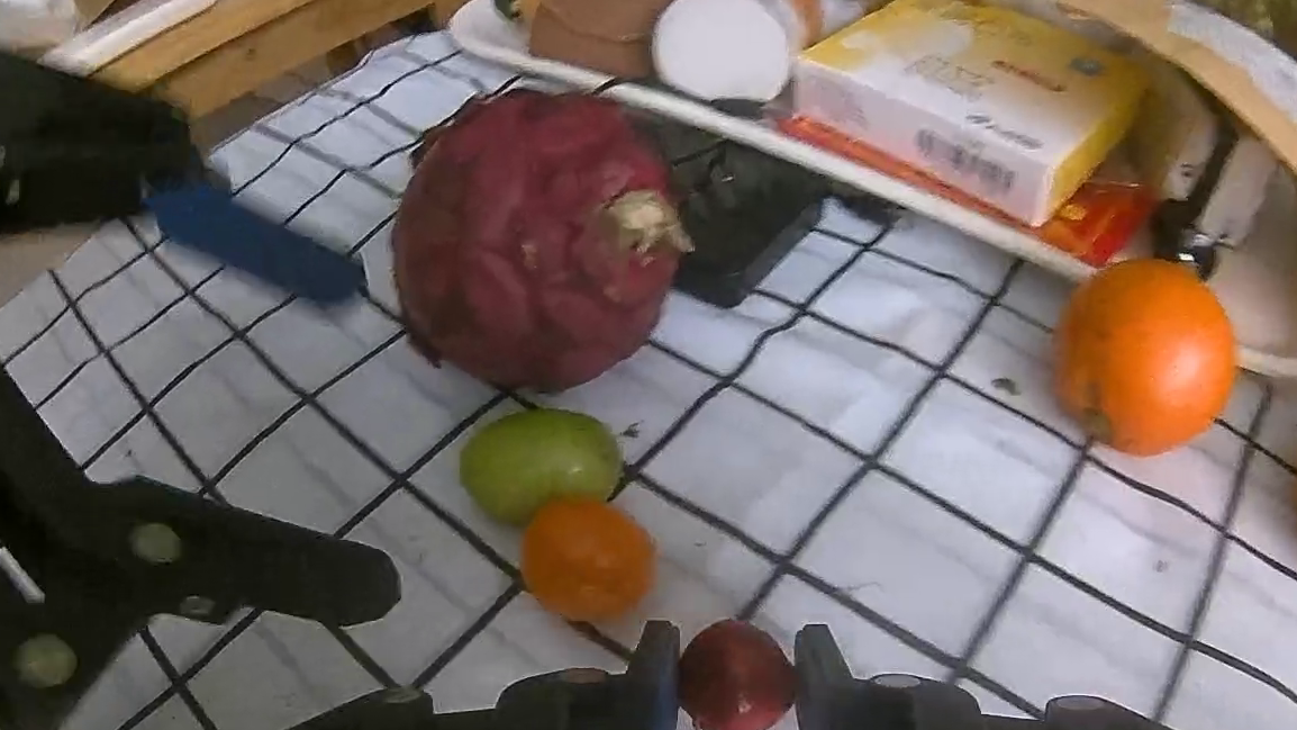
Operator: If one were laid flat on top of the other, which could end up completely hidden from above, the green fruit located at (x=541, y=463) or the dark red dragon fruit located at (x=534, y=243)?
Robot: the green fruit
Operator: Which should you avoid if you want the smaller object, the green fruit located at (x=541, y=463) or the dark red dragon fruit located at (x=534, y=243)?
Robot: the dark red dragon fruit
Operator: Once the picture is rotated 180 degrees, which would have the larger top-origin y pixel value, the small orange fruit located at (x=586, y=558) or the small red fruit located at (x=735, y=675)?
Robot: the small orange fruit
Operator: If the picture were mirrored top-to-bottom, would the dark red dragon fruit located at (x=534, y=243) then sit nearer the top edge than the small orange fruit located at (x=586, y=558)?
Robot: no
